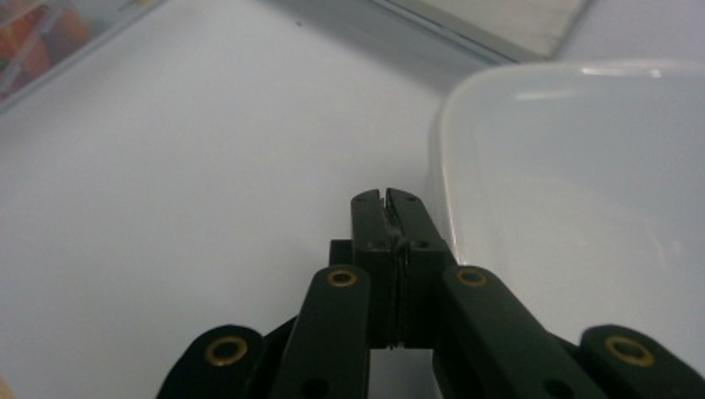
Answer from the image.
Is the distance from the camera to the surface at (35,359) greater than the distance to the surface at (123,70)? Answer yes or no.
No
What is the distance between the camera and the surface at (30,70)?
About 20.9 cm.
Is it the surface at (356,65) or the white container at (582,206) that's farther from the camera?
The surface at (356,65) is the farther one.
